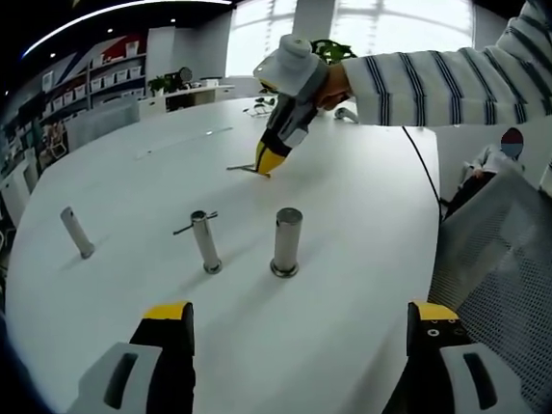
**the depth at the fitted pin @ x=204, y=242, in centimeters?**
Approx. 15.8 cm.

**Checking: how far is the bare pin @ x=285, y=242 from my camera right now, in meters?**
Approx. 0.157 m.

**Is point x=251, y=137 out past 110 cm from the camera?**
No.

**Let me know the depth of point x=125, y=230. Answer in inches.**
Approx. 8.4 in.

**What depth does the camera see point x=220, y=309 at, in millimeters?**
Approx. 150 mm.

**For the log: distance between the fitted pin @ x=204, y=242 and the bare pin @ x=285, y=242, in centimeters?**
Approx. 6.6 cm.

